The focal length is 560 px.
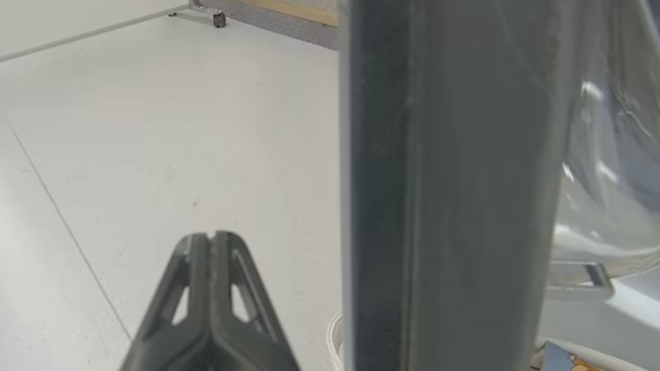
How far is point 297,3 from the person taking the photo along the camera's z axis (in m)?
1.883

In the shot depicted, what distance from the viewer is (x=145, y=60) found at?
1813mm

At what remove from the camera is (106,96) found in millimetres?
1542

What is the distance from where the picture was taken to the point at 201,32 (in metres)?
2.073

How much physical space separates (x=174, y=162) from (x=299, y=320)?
1.821ft

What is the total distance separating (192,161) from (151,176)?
10.5 cm

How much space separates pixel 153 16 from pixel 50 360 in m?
1.651

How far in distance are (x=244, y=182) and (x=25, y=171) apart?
20.71 inches

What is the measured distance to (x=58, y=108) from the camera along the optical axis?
147.4 centimetres

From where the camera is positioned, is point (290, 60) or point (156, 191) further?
point (290, 60)

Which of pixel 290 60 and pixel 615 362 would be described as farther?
pixel 290 60

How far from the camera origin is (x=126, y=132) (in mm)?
1328

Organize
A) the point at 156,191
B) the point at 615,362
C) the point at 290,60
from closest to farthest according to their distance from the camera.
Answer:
the point at 615,362 < the point at 156,191 < the point at 290,60

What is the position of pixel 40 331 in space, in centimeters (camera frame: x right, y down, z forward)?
(-42.7, 22.0, 76.5)

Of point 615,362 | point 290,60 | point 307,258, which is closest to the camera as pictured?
point 615,362

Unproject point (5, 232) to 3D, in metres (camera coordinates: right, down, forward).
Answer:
(-0.623, 0.094, 0.975)

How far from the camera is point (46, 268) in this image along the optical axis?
0.886m

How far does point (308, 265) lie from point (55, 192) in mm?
576

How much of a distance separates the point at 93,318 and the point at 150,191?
353mm

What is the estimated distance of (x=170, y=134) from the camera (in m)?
1.315

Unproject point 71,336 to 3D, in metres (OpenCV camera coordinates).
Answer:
(-0.374, 0.222, 0.759)

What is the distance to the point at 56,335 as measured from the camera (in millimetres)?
757
